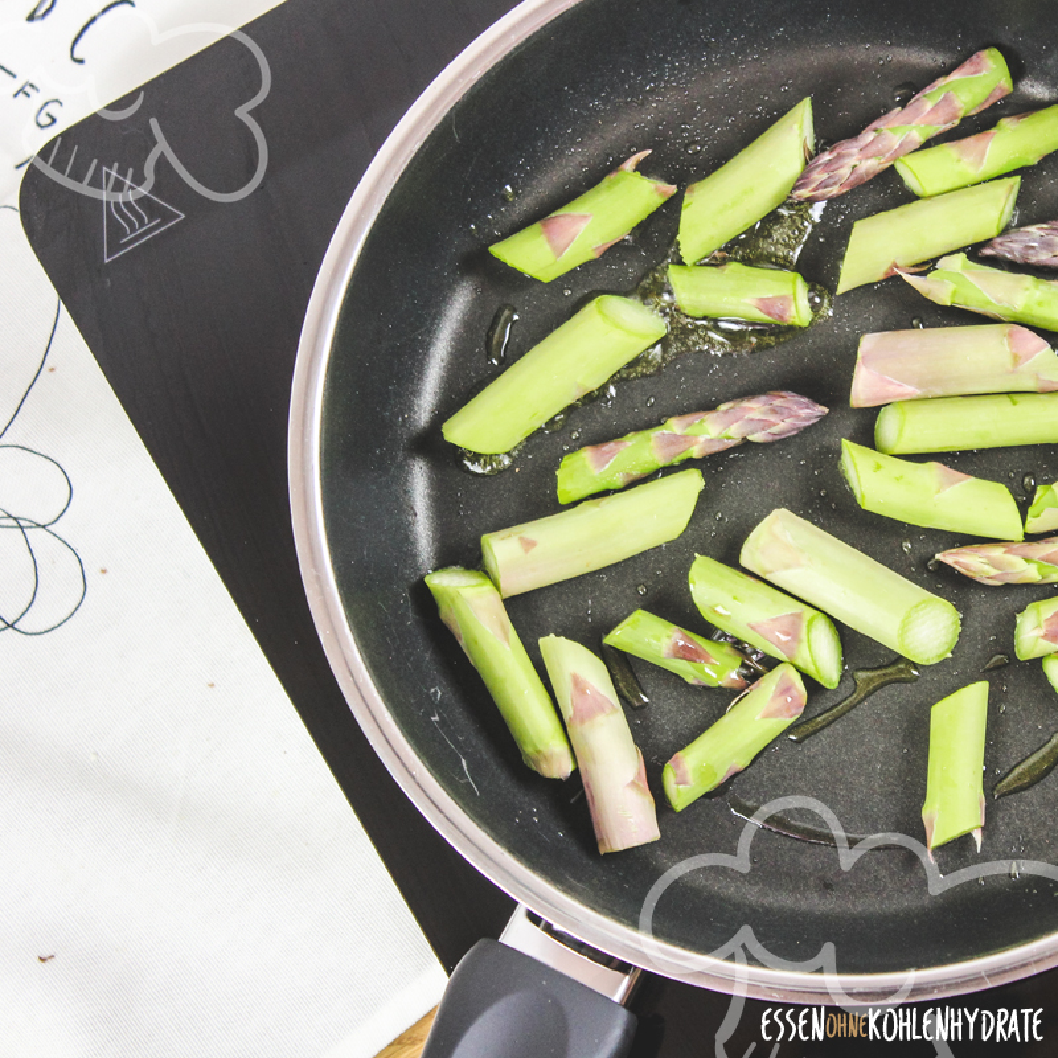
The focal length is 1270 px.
Prompt: How long is it, the green asparagus spear @ <683, 441>?
Response: Looks like 67 mm.

Prompt: how long is the thing, the oil droplet @ <856, 697>
Response: Probably 35 mm.

Prompt: Please, the length of the pale green asparagus cut end @ <503, 665>?
Response: It's about 57 mm long.

Prompt: At what distance from the camera does the green asparagus spear @ <683, 441> appear?
Response: Around 308 mm.

